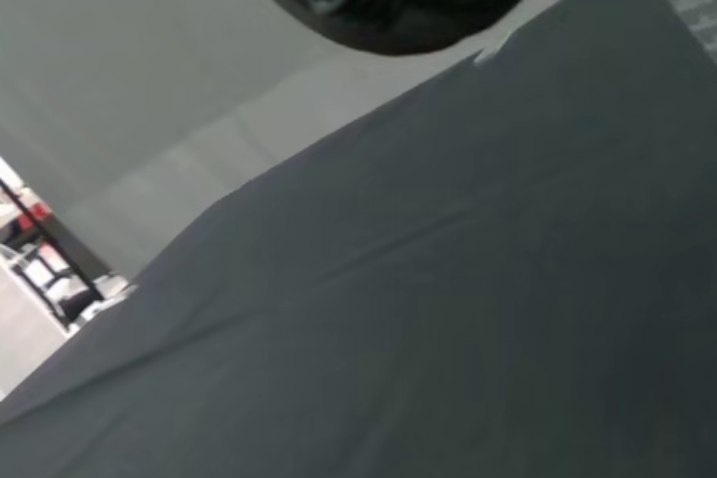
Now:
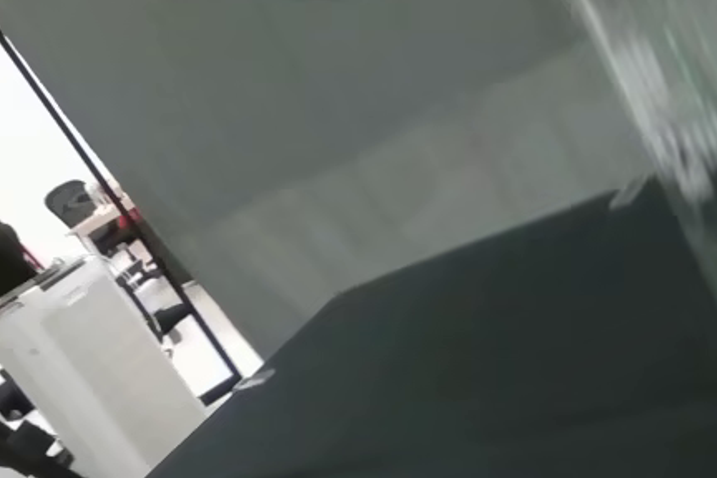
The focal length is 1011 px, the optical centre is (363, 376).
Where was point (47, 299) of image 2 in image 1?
out of view
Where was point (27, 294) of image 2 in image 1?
out of view
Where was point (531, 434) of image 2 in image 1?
[386, 257]
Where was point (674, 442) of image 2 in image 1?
[533, 219]
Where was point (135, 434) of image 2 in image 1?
hidden
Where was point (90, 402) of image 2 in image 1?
out of view
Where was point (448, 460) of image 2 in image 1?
[300, 304]
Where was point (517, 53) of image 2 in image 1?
out of view
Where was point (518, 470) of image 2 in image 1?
[370, 291]
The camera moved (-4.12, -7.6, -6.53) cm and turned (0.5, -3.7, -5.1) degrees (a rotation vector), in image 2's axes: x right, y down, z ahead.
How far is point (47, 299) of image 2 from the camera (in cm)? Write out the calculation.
Same point in image 1: out of view, so can't triangulate
Estimated depth ≈ 267.8 cm
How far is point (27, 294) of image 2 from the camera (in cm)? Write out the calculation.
Same point in image 1: out of view, so can't triangulate
Estimated depth ≈ 269.0 cm
